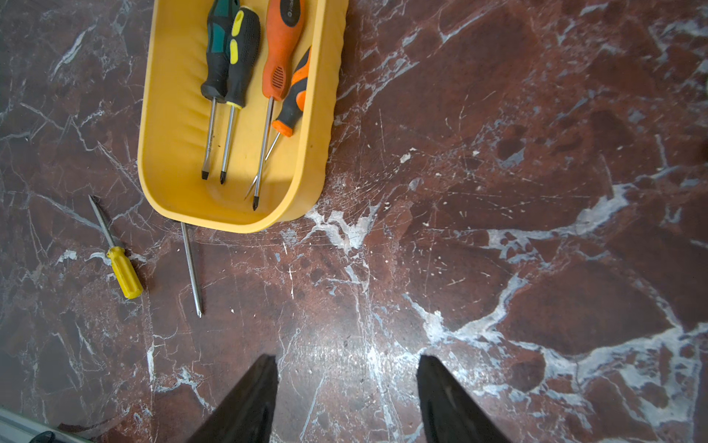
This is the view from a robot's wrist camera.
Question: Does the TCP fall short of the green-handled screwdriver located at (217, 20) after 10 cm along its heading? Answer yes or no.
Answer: yes

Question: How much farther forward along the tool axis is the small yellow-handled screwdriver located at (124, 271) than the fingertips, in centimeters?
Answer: That'd be 17.8 cm.

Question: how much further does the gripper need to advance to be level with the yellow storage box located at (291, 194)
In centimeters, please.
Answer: Roughly 9.4 cm.

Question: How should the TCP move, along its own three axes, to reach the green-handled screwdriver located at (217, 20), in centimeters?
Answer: In the gripper frame, the offset from the fingertips to the green-handled screwdriver located at (217, 20) is 12.3 cm to the left, 14.3 cm up and 22.8 cm forward.

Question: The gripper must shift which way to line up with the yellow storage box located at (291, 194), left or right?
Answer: For the yellow storage box located at (291, 194), it's left.

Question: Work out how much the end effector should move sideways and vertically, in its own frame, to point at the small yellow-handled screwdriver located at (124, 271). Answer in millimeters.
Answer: Aligning the claw with the small yellow-handled screwdriver located at (124, 271) in the gripper's frame takes 267 mm to the left and 94 mm down.

